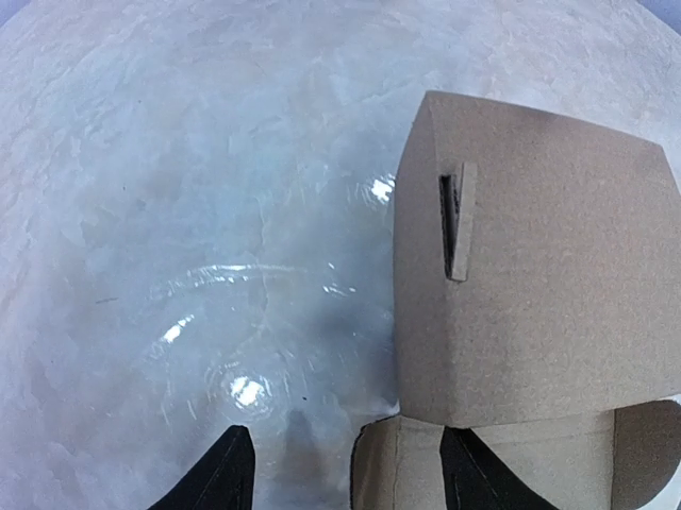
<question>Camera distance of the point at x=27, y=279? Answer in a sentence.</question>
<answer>The point at x=27, y=279 sits 0.149 m from the camera.</answer>
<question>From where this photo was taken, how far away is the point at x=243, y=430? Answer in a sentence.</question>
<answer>The point at x=243, y=430 lies at roughly 0.088 m from the camera.</answer>
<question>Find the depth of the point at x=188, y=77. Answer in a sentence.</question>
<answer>The camera is separated from the point at x=188, y=77 by 0.194 m.</answer>
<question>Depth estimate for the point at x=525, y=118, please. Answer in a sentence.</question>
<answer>The point at x=525, y=118 is at a depth of 0.107 m.</answer>
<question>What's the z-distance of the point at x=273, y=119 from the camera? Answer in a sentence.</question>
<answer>Seen from the camera, the point at x=273, y=119 lies at a depth of 0.183 m.</answer>
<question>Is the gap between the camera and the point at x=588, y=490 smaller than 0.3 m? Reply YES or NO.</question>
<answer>YES</answer>
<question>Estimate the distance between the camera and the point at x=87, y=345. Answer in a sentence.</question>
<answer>The camera is separated from the point at x=87, y=345 by 0.141 m.</answer>
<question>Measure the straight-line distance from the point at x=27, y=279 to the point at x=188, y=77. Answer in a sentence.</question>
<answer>As the crow flies, the point at x=27, y=279 to the point at x=188, y=77 is 0.148 m.</answer>
